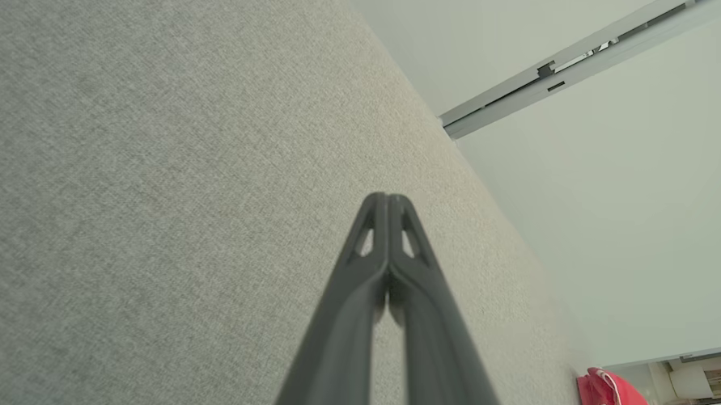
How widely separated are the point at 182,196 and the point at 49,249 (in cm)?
5.5

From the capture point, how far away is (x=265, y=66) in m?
0.258

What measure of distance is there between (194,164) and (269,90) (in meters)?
0.081

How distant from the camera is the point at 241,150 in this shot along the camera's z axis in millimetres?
219

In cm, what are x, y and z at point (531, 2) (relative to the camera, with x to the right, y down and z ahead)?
(31.8, -37.4, 70.4)

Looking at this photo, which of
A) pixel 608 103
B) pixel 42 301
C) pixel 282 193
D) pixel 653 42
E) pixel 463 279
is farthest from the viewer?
pixel 608 103

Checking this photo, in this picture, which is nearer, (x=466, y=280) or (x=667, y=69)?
(x=466, y=280)

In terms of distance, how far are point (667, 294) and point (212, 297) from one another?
1297 millimetres

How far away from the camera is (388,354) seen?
9.97 inches

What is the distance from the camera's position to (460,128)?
2.974 ft

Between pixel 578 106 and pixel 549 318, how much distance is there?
0.502 metres

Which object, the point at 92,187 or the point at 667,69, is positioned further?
the point at 667,69

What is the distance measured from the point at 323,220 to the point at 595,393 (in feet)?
1.552

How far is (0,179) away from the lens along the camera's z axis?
139 millimetres

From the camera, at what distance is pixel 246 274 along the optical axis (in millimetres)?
200

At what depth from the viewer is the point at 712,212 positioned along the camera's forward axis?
2.899ft

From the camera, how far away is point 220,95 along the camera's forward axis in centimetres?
22.1

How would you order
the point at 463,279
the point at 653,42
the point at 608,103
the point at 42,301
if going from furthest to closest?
the point at 608,103, the point at 653,42, the point at 463,279, the point at 42,301

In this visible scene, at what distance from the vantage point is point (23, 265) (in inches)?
5.47

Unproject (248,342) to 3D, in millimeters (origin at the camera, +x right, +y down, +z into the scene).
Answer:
(-53, 67, 192)

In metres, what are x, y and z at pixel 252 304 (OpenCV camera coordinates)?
(-0.053, 0.050, 0.198)

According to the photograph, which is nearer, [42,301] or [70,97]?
[42,301]

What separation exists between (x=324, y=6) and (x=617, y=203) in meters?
0.892
